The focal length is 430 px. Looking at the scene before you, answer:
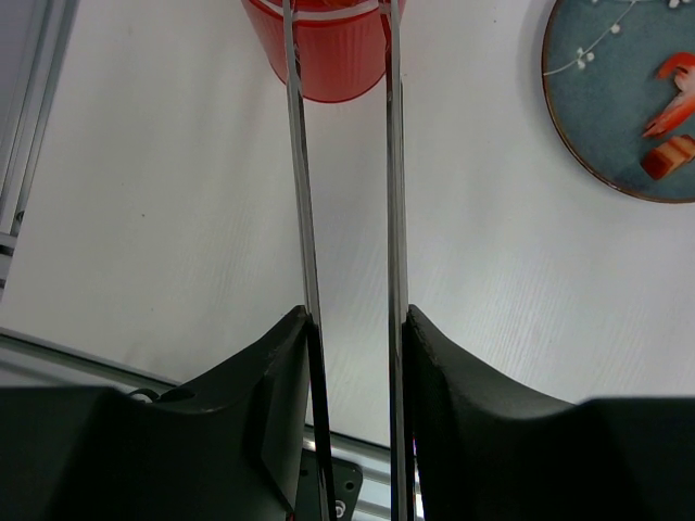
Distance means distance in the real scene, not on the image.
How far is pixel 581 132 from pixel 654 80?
0.248 ft

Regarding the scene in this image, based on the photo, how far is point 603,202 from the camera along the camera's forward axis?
34.8 centimetres

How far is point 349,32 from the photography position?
0.731 ft

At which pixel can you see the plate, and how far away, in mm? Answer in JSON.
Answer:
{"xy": [597, 119], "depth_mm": 333}

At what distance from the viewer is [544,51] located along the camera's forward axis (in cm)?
31.6

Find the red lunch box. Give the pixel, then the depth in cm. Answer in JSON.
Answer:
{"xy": [339, 60], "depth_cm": 26.1}

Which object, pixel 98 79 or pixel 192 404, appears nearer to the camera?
pixel 192 404

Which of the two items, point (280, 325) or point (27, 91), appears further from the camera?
point (27, 91)

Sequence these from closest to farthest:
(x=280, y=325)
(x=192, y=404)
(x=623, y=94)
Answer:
1. (x=192, y=404)
2. (x=280, y=325)
3. (x=623, y=94)

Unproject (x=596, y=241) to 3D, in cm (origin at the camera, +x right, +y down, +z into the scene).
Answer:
(20.3, -1.6, 35.1)

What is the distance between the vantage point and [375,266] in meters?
0.35

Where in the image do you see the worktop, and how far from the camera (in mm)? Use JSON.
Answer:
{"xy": [163, 216], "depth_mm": 351}

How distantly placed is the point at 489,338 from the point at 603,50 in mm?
248

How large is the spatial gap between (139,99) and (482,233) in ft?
0.99

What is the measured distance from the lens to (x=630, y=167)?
331 millimetres

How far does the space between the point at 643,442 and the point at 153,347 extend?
384mm

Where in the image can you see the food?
(685, 102)

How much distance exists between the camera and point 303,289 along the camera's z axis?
35.3 cm

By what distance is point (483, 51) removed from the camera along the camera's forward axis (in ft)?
1.12

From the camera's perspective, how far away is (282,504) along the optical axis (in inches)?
3.70

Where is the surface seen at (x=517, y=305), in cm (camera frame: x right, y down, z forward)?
(13.8, 3.7, 35.5)
